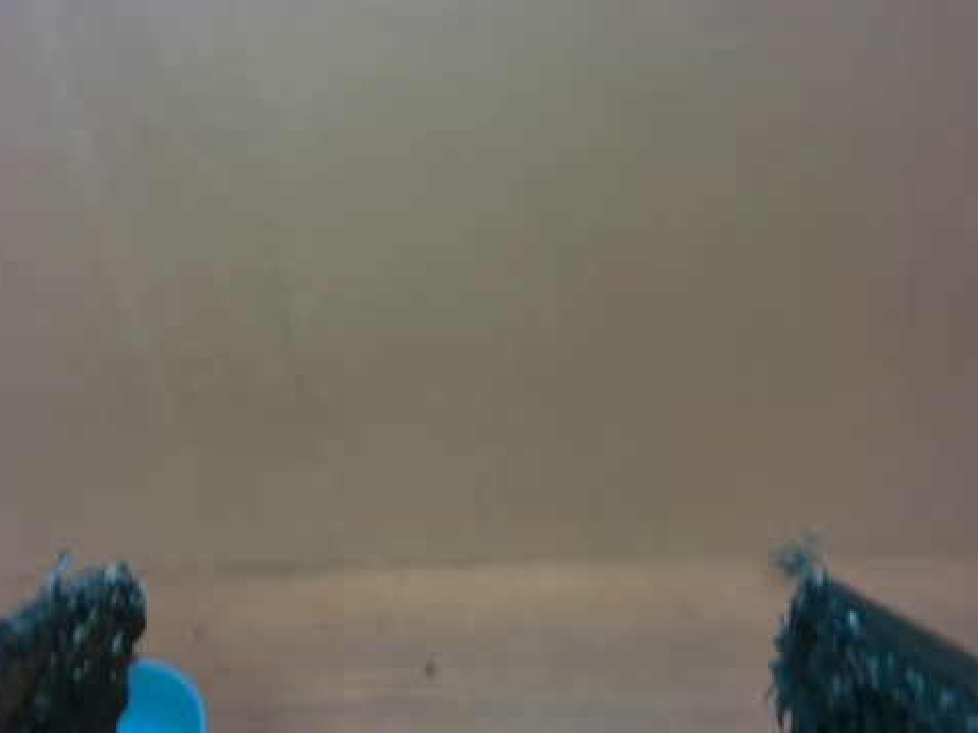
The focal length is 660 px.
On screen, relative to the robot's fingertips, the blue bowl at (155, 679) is lower.
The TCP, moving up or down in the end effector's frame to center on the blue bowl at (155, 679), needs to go 0.305 m down.
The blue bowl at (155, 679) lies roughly 0.442 m from the fingertips.
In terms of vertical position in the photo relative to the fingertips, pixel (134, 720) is further down.
